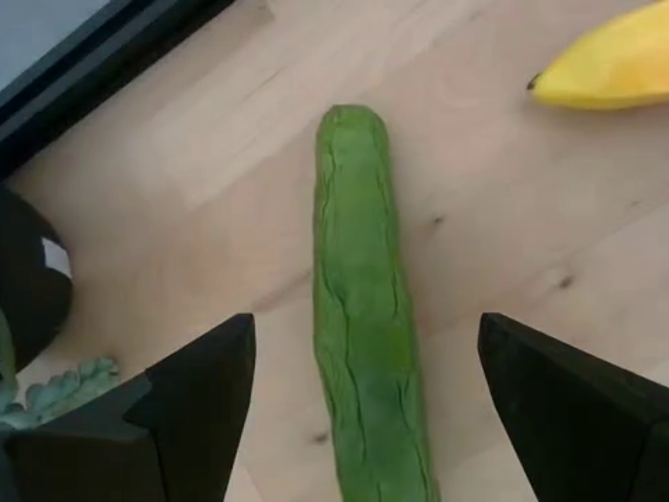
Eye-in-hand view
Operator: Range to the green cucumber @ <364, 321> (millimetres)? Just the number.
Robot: 145
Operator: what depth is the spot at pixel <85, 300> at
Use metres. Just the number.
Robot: 0.198
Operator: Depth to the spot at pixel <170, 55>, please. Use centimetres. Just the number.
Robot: 19.2
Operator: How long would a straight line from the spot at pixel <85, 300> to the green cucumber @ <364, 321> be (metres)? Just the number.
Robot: 0.132
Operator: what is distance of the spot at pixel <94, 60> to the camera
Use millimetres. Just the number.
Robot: 181
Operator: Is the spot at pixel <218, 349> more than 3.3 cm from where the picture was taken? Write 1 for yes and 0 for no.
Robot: 1
